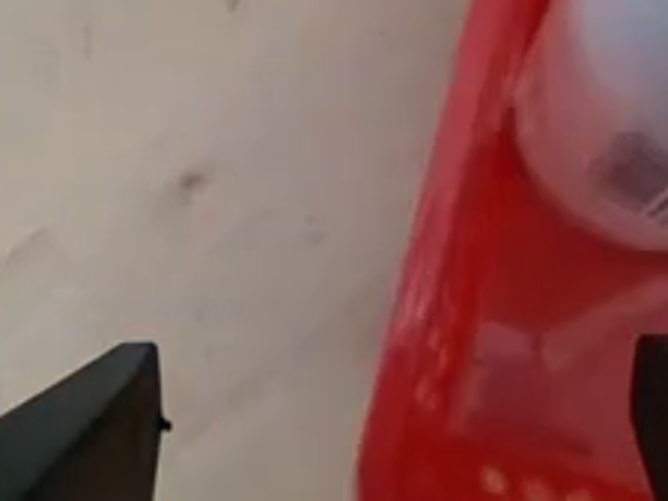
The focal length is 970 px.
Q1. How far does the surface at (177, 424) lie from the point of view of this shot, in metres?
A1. 0.170 m

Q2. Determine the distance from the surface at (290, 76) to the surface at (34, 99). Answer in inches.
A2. 1.9 in

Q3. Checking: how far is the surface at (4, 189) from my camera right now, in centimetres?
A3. 17.9 cm

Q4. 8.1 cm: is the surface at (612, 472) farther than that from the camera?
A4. yes

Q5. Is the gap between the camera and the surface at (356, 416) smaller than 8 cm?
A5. no

